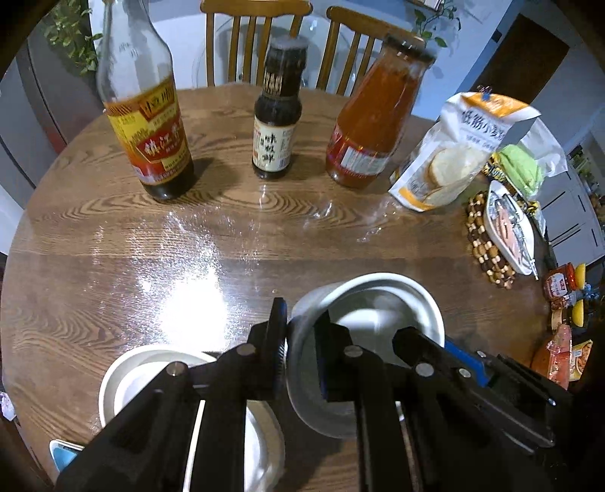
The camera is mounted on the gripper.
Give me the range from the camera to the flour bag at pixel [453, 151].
about 18.9 centimetres
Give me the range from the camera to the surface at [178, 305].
about 18.8 centimetres
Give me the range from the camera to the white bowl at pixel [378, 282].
about 10.2 centimetres
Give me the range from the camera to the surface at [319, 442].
about 15.8 centimetres
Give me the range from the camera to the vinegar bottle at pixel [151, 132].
about 13.8 centimetres
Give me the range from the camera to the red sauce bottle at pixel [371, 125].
about 19.1 centimetres
